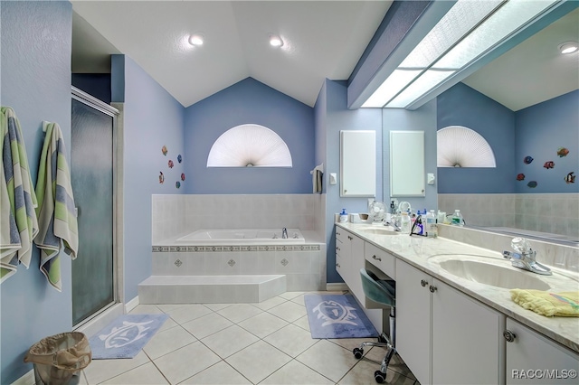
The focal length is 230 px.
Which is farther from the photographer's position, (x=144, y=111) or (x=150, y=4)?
(x=144, y=111)

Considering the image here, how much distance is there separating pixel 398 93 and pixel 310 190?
6.73 feet

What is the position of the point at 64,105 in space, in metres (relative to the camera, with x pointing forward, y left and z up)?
(1.72, 1.66, 0.64)

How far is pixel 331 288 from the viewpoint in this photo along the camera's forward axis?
2979mm

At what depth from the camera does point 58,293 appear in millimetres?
1643

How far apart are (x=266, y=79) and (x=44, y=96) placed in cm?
289

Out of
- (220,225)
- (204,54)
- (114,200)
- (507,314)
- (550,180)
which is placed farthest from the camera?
(220,225)

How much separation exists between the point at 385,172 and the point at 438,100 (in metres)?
1.18

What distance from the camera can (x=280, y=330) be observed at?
2.11m

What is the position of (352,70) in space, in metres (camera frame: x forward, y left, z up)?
(2.79, -0.75, 1.46)

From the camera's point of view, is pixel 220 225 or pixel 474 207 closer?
pixel 474 207

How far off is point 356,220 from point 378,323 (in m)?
1.16

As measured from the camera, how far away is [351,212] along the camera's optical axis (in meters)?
3.04

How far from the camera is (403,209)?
2.61m

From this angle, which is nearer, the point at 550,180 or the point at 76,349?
the point at 550,180

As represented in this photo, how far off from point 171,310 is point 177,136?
2.53 meters

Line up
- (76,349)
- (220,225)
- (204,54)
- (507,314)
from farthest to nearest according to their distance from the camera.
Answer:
(220,225) > (204,54) > (76,349) > (507,314)

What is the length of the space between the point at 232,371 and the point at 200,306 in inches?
44.9

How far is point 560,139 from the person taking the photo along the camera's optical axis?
3.39 ft

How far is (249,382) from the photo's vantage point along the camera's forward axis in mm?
1511

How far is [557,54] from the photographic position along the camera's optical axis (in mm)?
1025

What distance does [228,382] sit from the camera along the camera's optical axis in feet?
4.96

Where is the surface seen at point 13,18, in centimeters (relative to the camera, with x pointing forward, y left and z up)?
(139, 164, 103)
